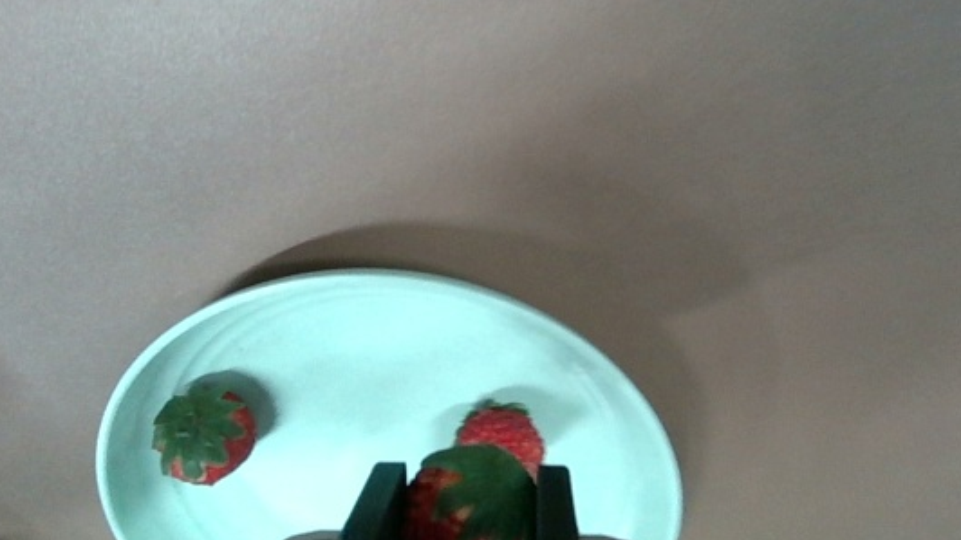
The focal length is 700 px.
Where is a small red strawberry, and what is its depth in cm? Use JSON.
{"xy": [205, 430], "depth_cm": 22.2}
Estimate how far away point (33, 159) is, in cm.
20.8
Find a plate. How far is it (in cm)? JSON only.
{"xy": [373, 362], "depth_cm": 23.7}
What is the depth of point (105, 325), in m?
0.237
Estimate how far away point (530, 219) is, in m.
0.216
